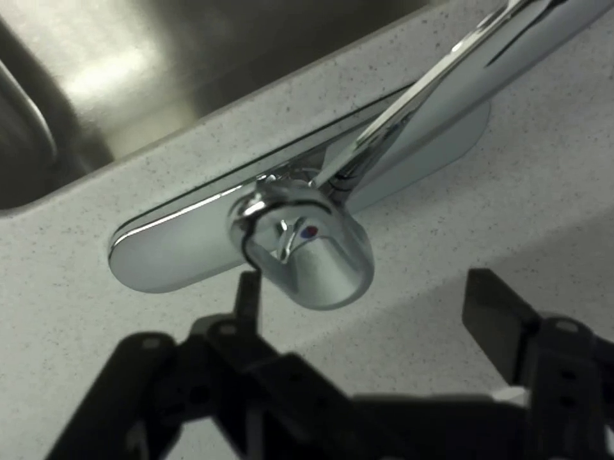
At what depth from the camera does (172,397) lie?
0.361 feet

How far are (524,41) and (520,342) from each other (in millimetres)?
92

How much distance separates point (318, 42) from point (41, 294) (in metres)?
0.278

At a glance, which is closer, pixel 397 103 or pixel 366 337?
pixel 397 103

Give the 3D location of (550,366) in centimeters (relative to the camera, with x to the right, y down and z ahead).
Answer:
(5.0, 2.8, 10.1)

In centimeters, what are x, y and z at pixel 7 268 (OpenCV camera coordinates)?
(-18.6, 2.4, 27.9)

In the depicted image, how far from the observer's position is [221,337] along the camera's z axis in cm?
11.5

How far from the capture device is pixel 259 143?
27.7 cm

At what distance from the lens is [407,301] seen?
379 millimetres

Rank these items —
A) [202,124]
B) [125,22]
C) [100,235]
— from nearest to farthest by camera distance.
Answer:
1. [202,124]
2. [100,235]
3. [125,22]

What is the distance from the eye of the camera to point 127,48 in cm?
36.0

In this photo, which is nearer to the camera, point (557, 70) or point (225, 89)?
point (557, 70)

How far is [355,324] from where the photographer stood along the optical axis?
37.9 centimetres

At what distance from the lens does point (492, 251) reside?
37.7 centimetres

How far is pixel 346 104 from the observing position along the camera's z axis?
277 mm

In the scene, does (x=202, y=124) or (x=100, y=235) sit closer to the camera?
(x=202, y=124)

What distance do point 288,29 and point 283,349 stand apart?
0.845ft

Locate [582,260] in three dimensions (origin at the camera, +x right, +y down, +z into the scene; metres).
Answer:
(0.196, 0.022, 0.351)

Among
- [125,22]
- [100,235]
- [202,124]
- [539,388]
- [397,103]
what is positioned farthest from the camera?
[125,22]

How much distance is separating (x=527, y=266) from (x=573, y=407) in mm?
300

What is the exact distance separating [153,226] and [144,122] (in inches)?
5.09

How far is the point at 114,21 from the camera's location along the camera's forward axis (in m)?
0.349

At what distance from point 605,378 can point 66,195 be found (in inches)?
10.31
